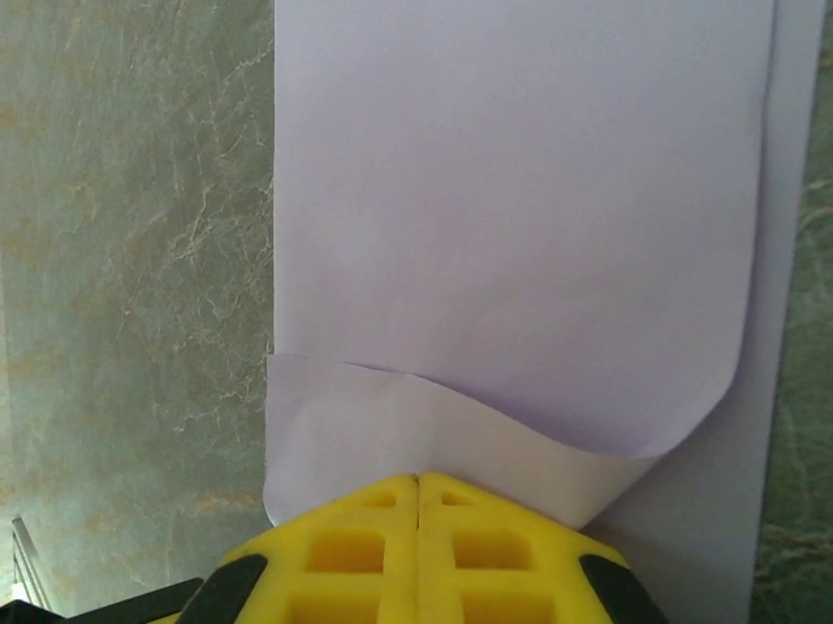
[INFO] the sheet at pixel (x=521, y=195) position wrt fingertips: 2 centimetres to the right; 5 centimetres up; 1 centimetre forward
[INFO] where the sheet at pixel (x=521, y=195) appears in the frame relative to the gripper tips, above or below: above
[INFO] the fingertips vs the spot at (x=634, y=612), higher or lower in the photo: higher
